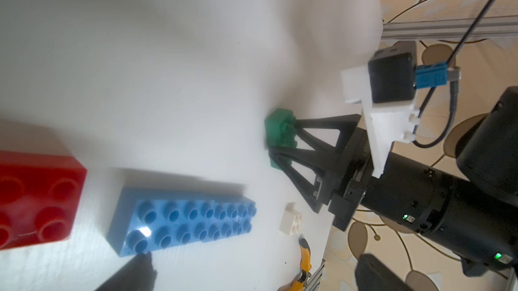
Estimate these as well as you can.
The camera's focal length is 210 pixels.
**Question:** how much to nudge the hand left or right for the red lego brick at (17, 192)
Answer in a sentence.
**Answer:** I need to move sideways to line up with the red lego brick at (17, 192), and the move is 8.6cm to the left.

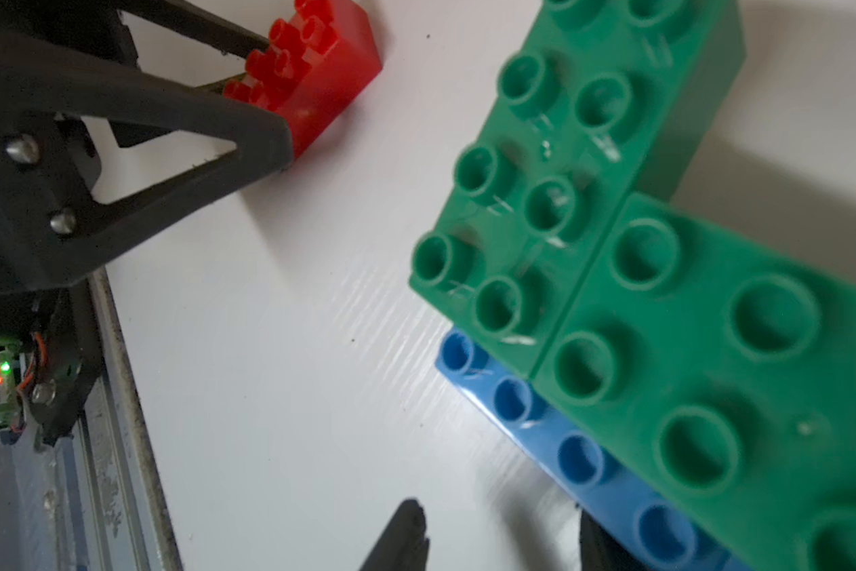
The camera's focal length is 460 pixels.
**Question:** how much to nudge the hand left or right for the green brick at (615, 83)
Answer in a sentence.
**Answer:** I need to move sideways to line up with the green brick at (615, 83), and the move is 1.9cm to the right.

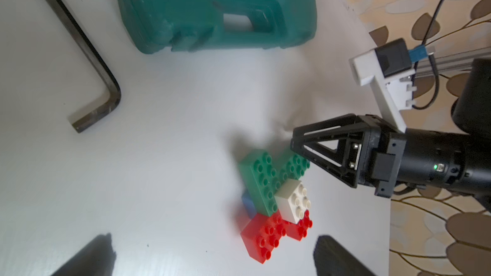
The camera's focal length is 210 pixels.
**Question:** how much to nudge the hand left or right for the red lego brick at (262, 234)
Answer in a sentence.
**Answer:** I need to move sideways to line up with the red lego brick at (262, 234), and the move is 5.2cm to the right.

